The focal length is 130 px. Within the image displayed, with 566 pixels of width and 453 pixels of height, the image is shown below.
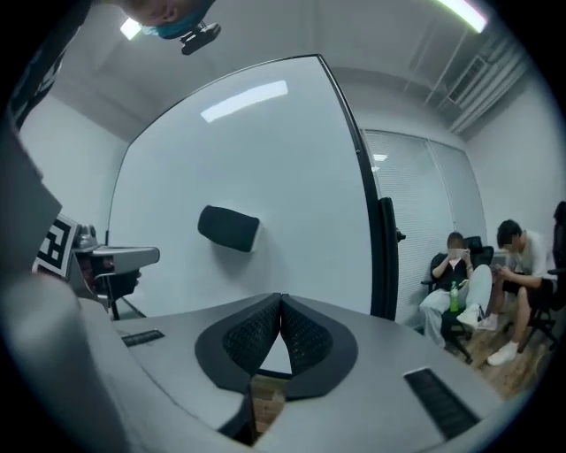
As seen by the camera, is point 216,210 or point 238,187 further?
point 238,187

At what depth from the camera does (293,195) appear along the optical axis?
0.209 m

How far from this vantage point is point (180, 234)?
254 mm

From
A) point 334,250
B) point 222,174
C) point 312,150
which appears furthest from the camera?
point 222,174

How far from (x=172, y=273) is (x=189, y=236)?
11.2 centimetres

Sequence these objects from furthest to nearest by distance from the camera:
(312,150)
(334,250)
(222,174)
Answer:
(222,174) → (312,150) → (334,250)

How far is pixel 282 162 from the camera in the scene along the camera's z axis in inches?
8.69

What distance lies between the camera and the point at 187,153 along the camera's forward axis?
0.931 feet

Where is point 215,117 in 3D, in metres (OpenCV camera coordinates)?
(-0.186, -0.296, 0.283)

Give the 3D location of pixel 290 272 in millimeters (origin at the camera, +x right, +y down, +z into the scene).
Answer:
(11, 71, 196)

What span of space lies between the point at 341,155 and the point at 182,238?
0.354 metres

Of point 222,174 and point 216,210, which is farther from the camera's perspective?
point 222,174

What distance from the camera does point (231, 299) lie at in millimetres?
213

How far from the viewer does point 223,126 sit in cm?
26.9

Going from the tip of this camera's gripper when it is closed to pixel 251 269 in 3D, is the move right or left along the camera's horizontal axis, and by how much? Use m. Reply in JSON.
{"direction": "left", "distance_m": 0.045}

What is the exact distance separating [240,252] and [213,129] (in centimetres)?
31.4

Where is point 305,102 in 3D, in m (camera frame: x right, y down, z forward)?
(0.049, -0.271, 0.231)

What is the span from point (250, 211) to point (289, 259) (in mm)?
101

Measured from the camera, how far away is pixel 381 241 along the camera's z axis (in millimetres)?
168

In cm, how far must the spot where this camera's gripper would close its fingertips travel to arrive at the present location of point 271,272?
9.9

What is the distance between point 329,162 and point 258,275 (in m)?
0.219

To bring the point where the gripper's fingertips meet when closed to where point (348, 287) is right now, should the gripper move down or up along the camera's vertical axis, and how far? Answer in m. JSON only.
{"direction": "down", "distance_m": 0.039}

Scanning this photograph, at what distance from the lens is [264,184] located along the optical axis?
22.2 cm

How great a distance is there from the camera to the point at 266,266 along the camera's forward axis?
20.5 centimetres

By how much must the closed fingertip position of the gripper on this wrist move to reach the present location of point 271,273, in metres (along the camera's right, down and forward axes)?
(-0.011, 0.023, 0.095)

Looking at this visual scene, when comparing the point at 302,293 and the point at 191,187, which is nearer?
the point at 302,293

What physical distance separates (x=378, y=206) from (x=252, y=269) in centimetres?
22.0
